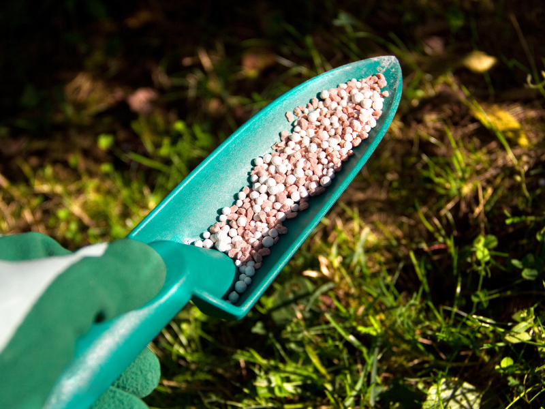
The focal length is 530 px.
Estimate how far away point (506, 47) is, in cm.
33.5
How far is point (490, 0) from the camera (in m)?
0.36
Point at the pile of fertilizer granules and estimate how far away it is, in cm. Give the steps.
Location: (296, 172)
Endpoints: (230, 300), (377, 73)
Span in the image = √((377 - 230)² + (300 - 73)²) = 270 px
True span ≈ 13.6 cm
Distance from the camera = focal length · true span / span in the image = 530 · 13.6 / 270 = 26.7 cm
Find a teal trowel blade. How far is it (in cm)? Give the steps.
Location: (235, 176)
Endpoints: (145, 242), (394, 58)
Span in the image = √((394 - 145)² + (242 - 58)²) = 310 px
True span ≈ 15.3 cm
Distance from the camera = focal length · true span / span in the image = 530 · 15.3 / 310 = 26.2 cm
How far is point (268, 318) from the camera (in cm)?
28.8
